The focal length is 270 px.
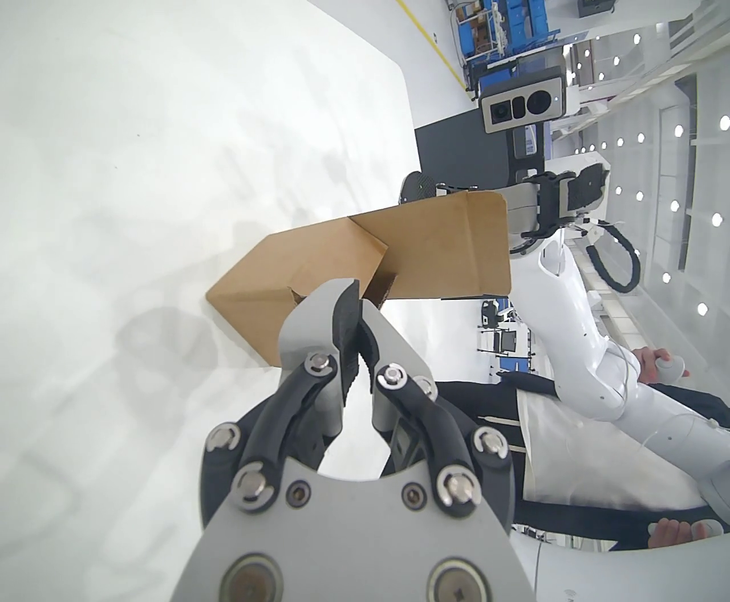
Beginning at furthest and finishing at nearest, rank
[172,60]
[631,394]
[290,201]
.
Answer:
[631,394], [290,201], [172,60]

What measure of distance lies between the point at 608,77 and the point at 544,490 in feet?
28.261

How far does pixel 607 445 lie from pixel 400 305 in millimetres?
648

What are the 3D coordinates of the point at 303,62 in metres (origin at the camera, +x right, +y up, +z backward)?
(-0.056, 0.253, -0.272)

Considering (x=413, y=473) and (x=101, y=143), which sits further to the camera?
(x=101, y=143)

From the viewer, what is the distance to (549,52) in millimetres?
5155

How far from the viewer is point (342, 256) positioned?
16.9 centimetres

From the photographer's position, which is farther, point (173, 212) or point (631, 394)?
point (631, 394)

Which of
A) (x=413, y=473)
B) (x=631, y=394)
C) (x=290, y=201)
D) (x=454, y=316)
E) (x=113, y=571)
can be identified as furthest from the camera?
(x=454, y=316)

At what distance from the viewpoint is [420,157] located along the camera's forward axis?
3.554 feet

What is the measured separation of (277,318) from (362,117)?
1.153 feet

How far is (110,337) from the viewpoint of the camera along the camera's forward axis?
136 millimetres

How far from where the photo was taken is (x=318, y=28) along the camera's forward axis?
29.6 centimetres

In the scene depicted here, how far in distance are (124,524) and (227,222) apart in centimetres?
19.3

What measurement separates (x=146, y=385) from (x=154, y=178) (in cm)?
12.1

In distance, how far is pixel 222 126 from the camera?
0.195 metres

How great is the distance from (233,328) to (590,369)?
0.512 m

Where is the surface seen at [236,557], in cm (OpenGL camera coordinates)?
(-2.3, -4.9, -5.0)

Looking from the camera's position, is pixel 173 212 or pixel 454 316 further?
pixel 454 316

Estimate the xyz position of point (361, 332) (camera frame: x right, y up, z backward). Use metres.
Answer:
(0.002, -0.011, -0.108)

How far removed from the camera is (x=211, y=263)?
18.6cm

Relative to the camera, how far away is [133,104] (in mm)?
146

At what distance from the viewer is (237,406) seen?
19.9 cm
